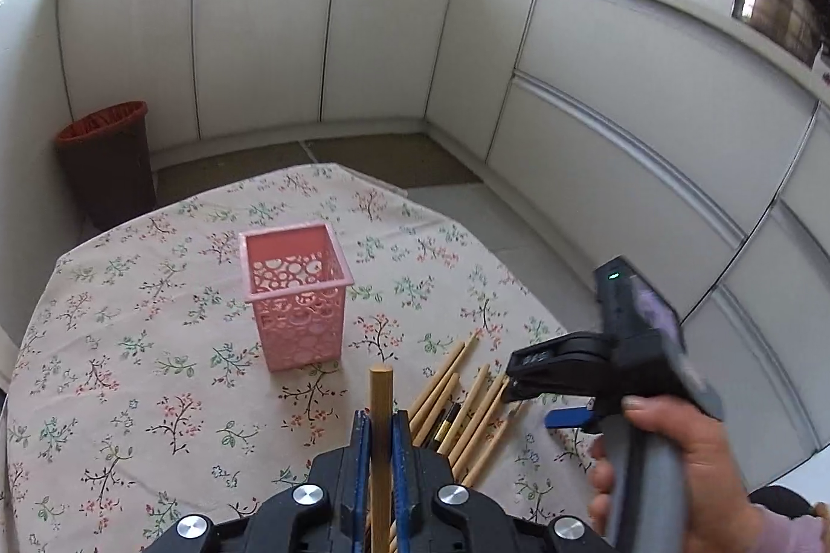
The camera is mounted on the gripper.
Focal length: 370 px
### Verify: width of the pink basket > 30 mm? Return a boolean.
True

### length the pink basket please
Use a full sentence.
The estimated length of the pink basket is 119 mm.

### The floral cloth at (147, 412) from the pink basket at (284, 303), distance? Use a full sentence.
The vector from the floral cloth at (147, 412) to the pink basket at (284, 303) has a length of 166 mm.

### Tell me the distance between the camera and the pink basket. Use a full sentence.
The range from the camera to the pink basket is 255 mm.

